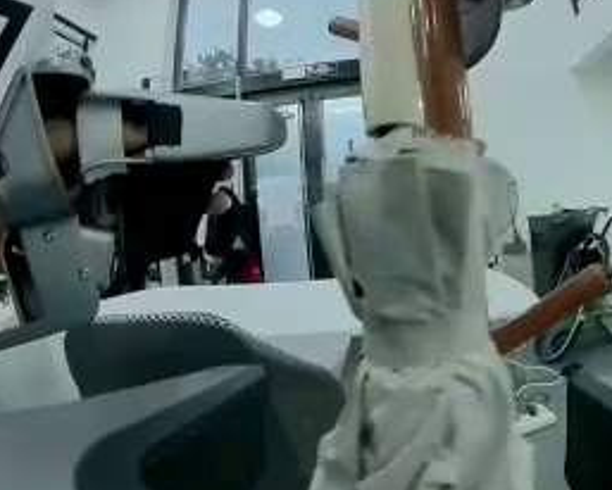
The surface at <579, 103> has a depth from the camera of 2.62 metres.
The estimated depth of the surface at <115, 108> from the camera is 0.15 metres.
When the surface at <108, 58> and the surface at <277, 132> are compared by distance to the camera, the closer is the surface at <277, 132>.
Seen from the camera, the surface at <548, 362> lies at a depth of 1.59 metres.
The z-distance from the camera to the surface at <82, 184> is 0.16 metres.
